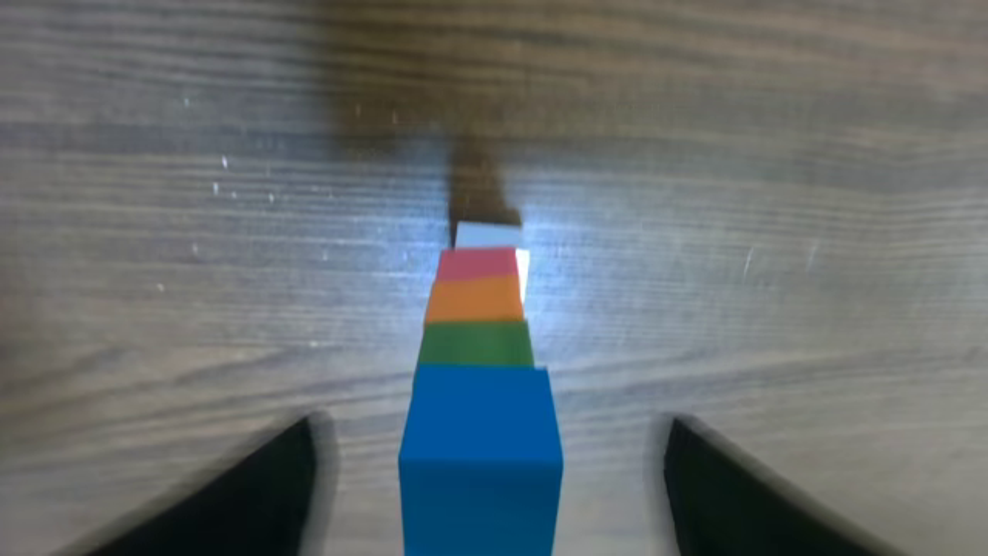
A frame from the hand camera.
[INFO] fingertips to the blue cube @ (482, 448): 1.4 centimeters
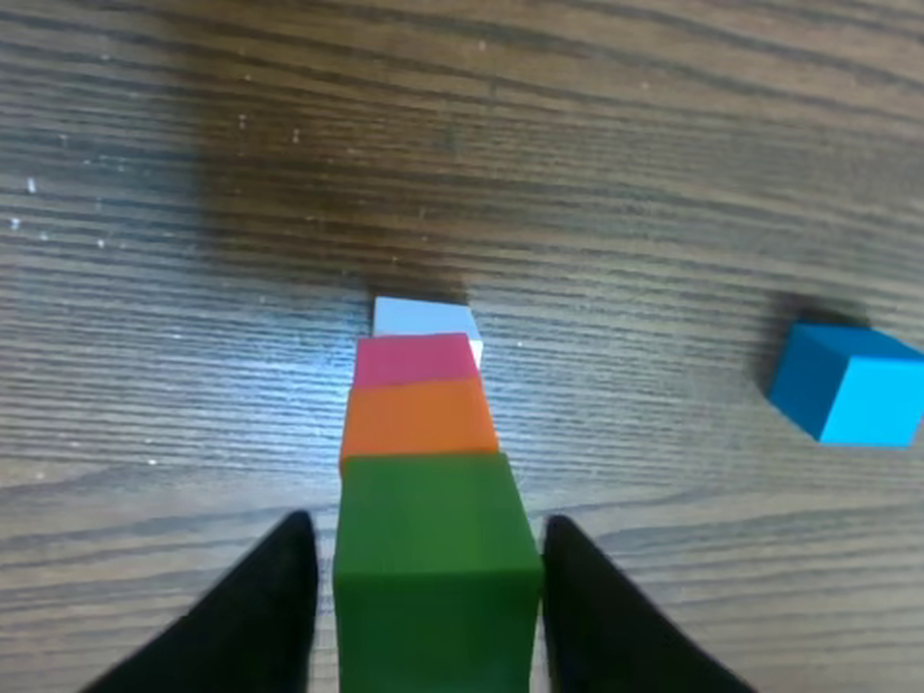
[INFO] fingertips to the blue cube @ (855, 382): 12.7 centimeters
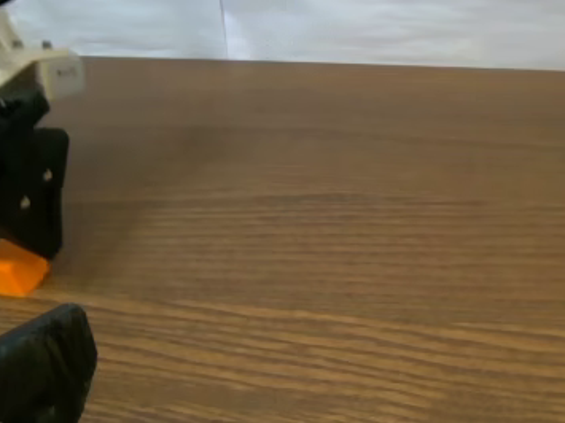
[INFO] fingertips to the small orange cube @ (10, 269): 30.7 centimeters
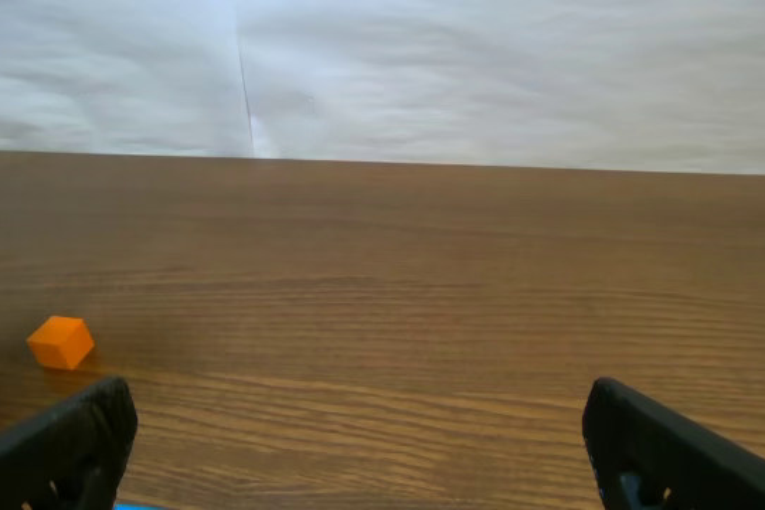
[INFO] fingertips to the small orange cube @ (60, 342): 30.7 centimeters
